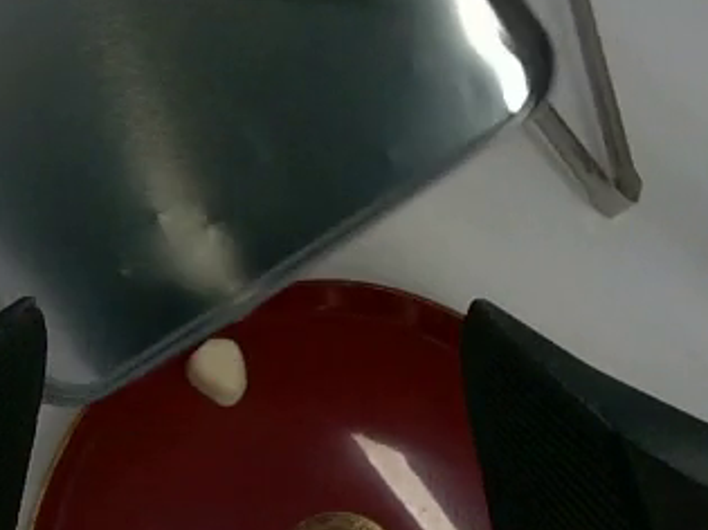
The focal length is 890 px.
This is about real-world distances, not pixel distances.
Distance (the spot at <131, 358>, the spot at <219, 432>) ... 19.7 centimeters
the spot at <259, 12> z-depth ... 27.2 centimeters
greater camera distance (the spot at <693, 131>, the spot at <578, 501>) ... The spot at <693, 131>
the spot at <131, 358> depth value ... 25.8 centimeters
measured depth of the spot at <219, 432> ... 44.7 centimeters
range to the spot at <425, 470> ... 46.9 centimeters
